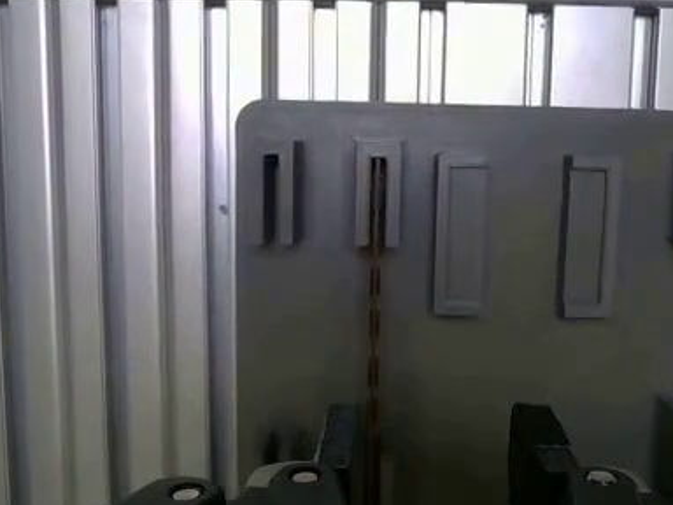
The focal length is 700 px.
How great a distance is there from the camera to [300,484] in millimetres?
112

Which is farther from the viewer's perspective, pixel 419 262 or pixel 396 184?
pixel 419 262

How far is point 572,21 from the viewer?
246mm

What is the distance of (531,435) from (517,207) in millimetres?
127

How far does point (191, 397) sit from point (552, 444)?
17.4 cm

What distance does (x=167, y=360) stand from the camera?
272 millimetres

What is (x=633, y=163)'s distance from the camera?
0.799 feet

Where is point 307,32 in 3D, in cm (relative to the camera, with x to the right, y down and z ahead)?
(-1.0, -8.0, 25.2)

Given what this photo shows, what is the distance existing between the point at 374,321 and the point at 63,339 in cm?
12.0

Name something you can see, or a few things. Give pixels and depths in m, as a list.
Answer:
- holder plate (661,341): 0.253 m

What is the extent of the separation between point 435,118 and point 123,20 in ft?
0.390

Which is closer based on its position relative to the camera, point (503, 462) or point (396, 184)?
point (396, 184)

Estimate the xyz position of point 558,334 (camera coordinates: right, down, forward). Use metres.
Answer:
(0.083, 0.030, 0.254)

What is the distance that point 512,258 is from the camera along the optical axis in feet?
0.823

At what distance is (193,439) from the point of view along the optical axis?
0.904ft

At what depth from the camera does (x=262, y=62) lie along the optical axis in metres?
0.254

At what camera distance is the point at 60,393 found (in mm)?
276
